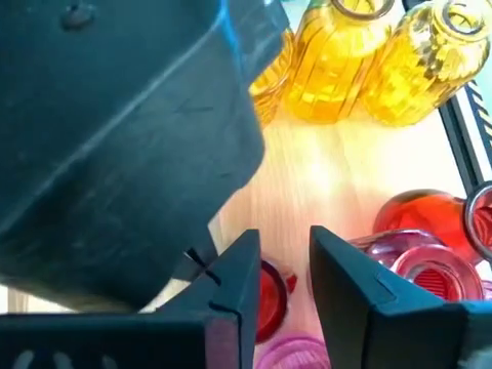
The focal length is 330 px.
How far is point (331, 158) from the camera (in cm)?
27.0
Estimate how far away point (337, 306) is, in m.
0.08
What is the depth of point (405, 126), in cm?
27.4
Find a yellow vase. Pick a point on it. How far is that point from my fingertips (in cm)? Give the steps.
Where the fingertips would meet: pixel (285, 241), depth: about 10.9 cm
Yellow vase: pixel (436, 54), depth: about 19.6 cm
Ahead = object depth - fingertip depth = 19.6 - 10.9 = 8.7 cm
Right of the fingertips: about 9.8 cm
Down from the fingertips: about -9.5 cm
Distance = sqrt(ahead^2 + right^2 + down^2) = sqrt(8.7^2 + 9.8^2 + (-9.5)^2) = 16.2 cm
